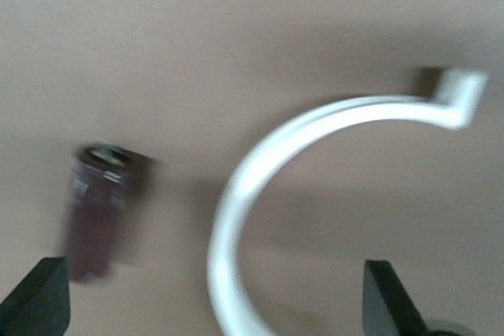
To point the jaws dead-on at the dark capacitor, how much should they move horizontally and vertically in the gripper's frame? 5.9 cm to the left; 0.2 cm up
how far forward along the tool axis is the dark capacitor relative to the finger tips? 7.2 cm
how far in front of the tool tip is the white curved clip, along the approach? 7.3 cm
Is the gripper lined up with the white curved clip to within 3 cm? Yes
